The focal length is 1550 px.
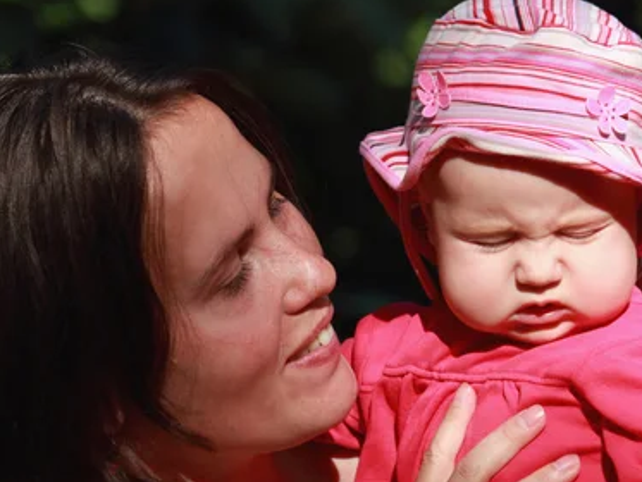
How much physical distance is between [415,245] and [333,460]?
42 cm

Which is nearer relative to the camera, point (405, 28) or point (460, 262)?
point (460, 262)

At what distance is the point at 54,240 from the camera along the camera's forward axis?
2.14 metres

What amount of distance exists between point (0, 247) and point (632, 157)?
89 cm

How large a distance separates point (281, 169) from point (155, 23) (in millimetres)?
1599

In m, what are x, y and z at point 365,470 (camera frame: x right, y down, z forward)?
(0.07, 0.36, 2.45)

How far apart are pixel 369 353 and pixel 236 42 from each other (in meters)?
1.85

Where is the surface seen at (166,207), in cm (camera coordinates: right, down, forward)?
(-22, -5, 219)

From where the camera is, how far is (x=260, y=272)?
2279 millimetres

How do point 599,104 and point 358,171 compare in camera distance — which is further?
point 358,171

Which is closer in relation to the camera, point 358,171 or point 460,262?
point 460,262

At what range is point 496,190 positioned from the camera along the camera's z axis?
216 centimetres

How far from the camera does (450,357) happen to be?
2365 mm

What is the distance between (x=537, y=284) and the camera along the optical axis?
7.08ft

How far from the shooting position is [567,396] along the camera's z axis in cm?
221

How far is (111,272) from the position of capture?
2170mm

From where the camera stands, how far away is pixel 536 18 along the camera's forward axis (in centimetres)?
221

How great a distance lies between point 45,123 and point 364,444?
74 cm

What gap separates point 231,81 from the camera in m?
2.51

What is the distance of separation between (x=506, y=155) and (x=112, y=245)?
56 centimetres

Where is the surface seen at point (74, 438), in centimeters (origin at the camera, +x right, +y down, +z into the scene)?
(-36, 29, 228)
